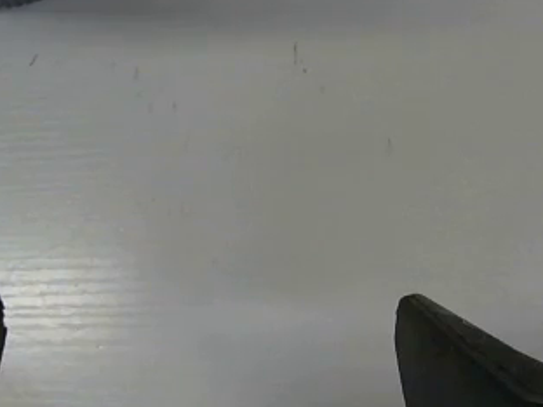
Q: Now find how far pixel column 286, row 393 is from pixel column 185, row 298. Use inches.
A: 2.2in
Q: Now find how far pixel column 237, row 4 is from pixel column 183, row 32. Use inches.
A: 1.1in
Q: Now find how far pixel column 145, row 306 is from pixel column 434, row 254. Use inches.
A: 4.8in
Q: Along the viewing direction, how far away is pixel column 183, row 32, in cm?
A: 30.3cm
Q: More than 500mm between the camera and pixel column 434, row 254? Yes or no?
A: no
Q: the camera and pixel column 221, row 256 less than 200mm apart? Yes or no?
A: no
